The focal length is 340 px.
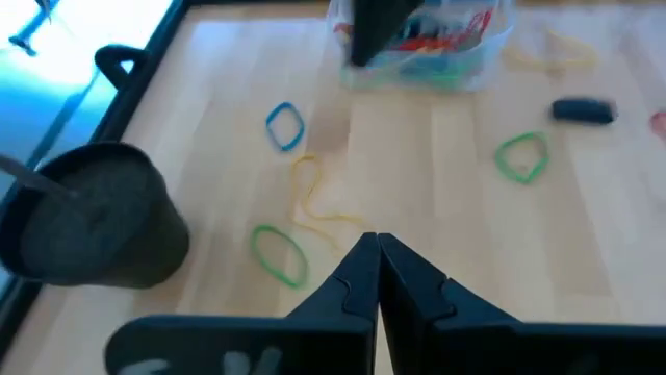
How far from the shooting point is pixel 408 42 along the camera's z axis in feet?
1.328

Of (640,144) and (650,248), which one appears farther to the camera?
(640,144)

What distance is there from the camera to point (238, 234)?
340 mm

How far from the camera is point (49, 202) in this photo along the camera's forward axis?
0.276m

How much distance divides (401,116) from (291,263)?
0.693ft

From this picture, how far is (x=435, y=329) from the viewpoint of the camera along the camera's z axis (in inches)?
2.21

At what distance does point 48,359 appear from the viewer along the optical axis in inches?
11.61

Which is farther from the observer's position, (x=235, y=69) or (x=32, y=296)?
(x=235, y=69)

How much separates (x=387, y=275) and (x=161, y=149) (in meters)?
0.399

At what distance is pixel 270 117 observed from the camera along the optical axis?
41.5 centimetres

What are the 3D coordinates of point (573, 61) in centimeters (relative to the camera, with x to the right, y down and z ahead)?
(29.6, -16.0, 41.5)

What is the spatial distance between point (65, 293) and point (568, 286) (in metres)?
0.465

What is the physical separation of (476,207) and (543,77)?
207mm

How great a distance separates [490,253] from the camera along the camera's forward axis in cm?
30.6

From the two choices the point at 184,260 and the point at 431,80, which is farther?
the point at 431,80

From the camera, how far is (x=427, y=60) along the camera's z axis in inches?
15.04

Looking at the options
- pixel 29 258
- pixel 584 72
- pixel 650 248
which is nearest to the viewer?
pixel 29 258

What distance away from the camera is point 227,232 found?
13.48 inches

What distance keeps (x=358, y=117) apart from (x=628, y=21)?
0.387 meters

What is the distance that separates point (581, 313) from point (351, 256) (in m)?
0.285

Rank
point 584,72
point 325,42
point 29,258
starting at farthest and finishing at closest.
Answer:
1. point 325,42
2. point 584,72
3. point 29,258

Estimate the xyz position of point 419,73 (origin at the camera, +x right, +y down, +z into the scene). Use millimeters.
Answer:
(99, -139, 397)

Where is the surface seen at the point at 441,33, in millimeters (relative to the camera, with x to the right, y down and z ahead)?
(132, -196, 418)
